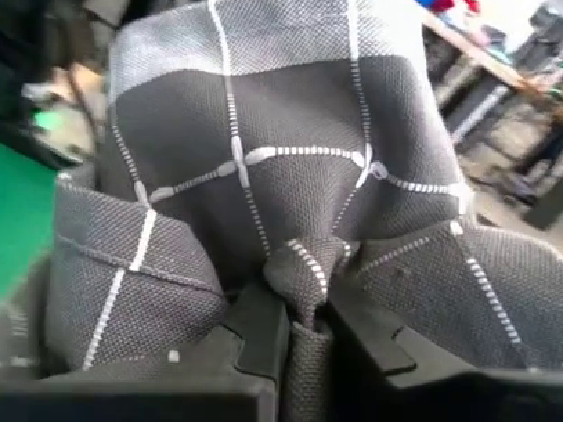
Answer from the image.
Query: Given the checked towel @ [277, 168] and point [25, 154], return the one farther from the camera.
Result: point [25, 154]
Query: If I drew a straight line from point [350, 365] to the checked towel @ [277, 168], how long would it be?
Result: 49 millimeters
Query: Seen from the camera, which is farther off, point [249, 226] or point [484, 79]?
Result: point [484, 79]
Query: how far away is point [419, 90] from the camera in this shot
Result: 113 millimeters
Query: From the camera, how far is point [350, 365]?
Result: 80 millimeters
